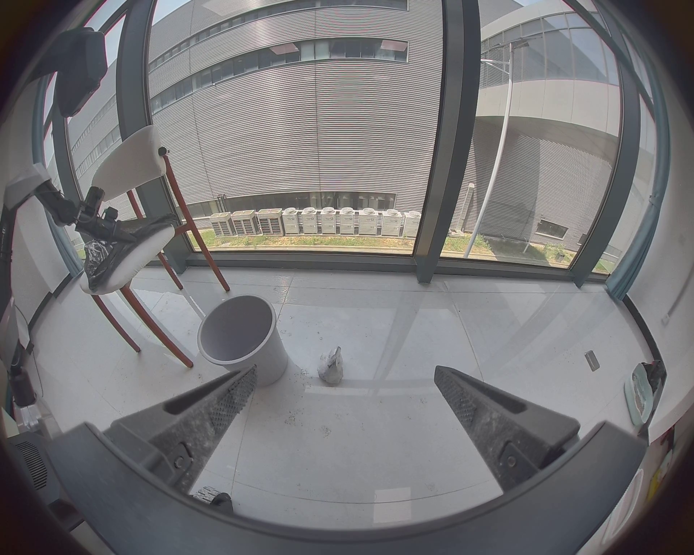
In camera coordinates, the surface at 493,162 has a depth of 631 mm.
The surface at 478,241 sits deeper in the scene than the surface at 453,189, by 306 mm.
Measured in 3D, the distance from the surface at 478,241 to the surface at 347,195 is 762 mm.
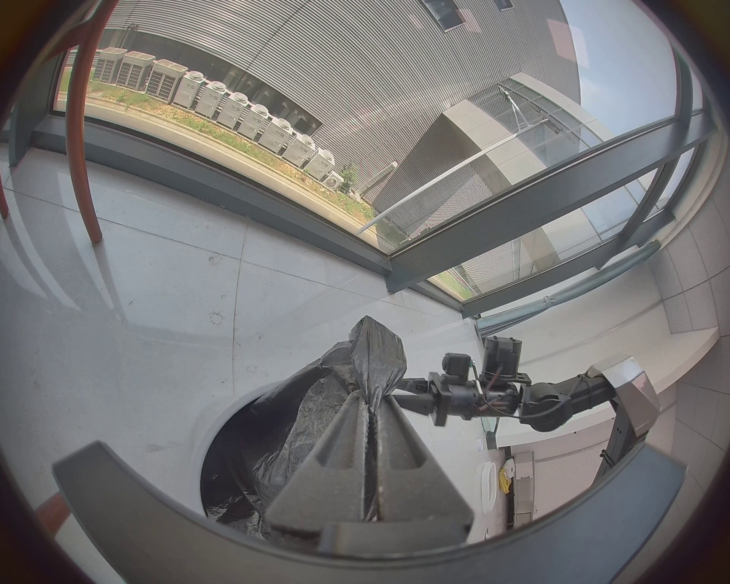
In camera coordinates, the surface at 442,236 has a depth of 788 mm.
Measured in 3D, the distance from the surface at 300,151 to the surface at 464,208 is 641 mm.
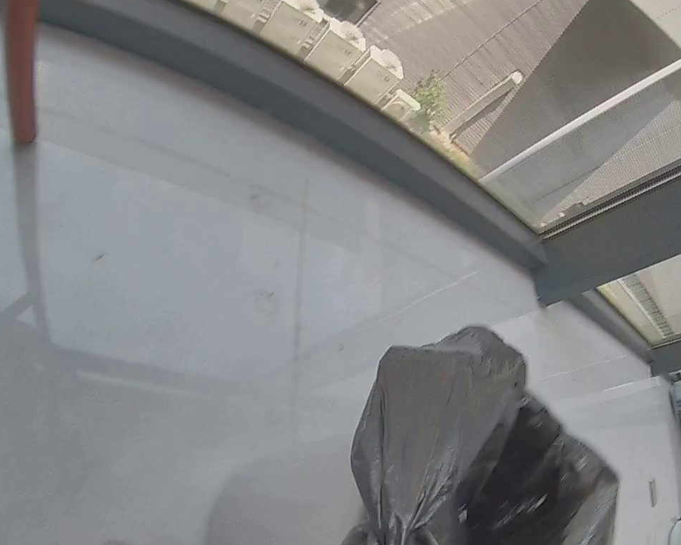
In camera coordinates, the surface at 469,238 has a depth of 727 mm.
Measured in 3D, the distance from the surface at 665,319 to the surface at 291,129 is 1784 mm.
